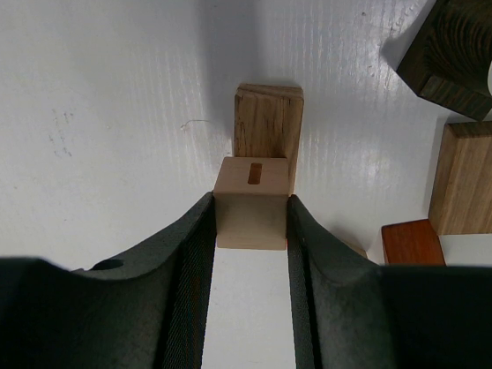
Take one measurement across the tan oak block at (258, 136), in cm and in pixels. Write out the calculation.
Physical size ≈ 2.9 cm
Edge pixels: (234, 135), (299, 140)
Apparent size = √((299 - 234)² + (140 - 135)²) = 65 px
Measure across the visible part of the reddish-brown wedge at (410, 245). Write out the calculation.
Physical size ≈ 3.0 cm
Edge pixels: (384, 249), (439, 241)
Apparent size = √((439 - 384)² + (249 - 241)²) = 56 px
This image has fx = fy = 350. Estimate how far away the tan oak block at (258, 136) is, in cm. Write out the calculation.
Depth = focal length × physical size / apparent size = 350 × 2.9 / 65 = 15.6 cm
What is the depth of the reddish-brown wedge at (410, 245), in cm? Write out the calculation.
Depth = focal length × physical size / apparent size = 350 × 3.0 / 56 = 18.8 cm
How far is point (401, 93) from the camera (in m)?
0.156
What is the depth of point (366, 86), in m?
0.156
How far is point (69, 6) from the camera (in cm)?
14.3
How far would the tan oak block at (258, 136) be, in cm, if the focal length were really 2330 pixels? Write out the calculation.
Depth = focal length × physical size / apparent size = 2330 × 2.9 / 65 = 104.0 cm
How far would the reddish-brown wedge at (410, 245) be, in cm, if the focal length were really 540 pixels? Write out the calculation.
Depth = focal length × physical size / apparent size = 540 × 3.0 / 56 = 28.9 cm
